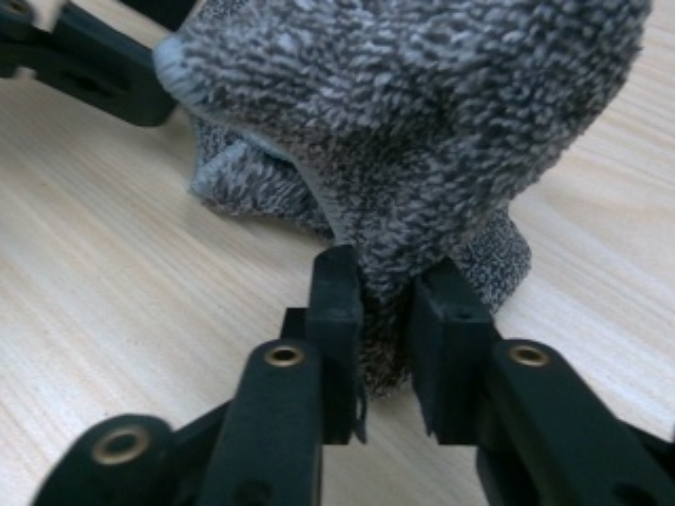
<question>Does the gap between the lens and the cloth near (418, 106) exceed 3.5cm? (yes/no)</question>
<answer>Yes.</answer>
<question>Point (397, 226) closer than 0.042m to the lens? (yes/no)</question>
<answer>No.</answer>
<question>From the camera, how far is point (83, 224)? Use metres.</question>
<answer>Roughly 0.162m.</answer>
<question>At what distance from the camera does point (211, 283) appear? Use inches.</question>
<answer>Roughly 5.9in.</answer>
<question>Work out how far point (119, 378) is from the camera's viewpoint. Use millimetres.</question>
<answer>Roughly 133mm.</answer>
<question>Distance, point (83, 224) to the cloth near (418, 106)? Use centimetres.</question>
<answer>Roughly 13.8cm.</answer>
